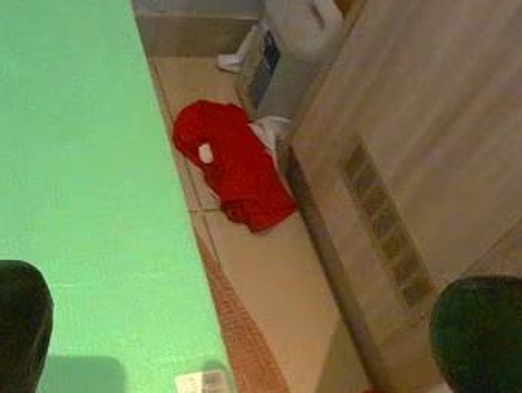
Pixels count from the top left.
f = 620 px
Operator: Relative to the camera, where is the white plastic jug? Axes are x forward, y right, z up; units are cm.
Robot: 94.3, 14.7, 32.6
